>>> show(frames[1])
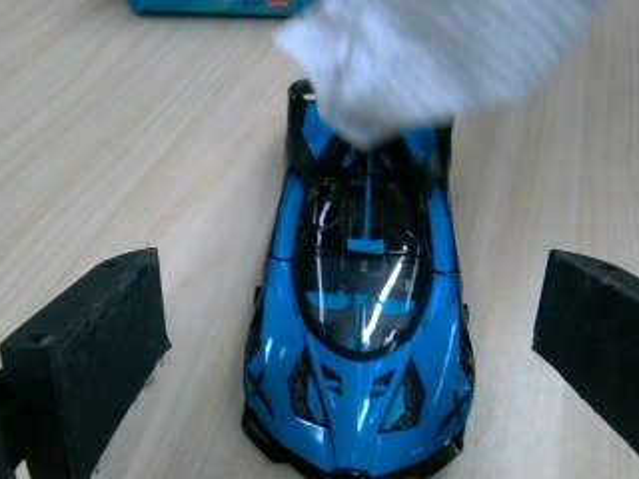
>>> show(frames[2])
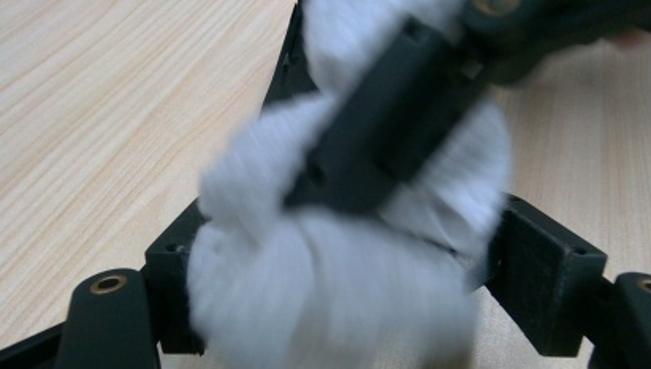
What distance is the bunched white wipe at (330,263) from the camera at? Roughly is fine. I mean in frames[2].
49mm.
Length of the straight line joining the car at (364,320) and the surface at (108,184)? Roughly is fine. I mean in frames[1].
133mm.
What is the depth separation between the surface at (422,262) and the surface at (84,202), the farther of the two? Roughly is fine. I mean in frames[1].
42mm.
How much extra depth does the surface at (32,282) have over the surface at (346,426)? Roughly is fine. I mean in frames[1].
42mm.
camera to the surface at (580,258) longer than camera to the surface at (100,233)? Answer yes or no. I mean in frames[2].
No.
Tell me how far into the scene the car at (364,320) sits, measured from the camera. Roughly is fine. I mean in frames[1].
134mm.
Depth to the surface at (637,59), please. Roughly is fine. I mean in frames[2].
162mm.
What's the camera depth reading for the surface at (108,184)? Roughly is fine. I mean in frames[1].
192mm.
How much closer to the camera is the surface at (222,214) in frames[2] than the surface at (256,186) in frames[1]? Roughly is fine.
138mm.
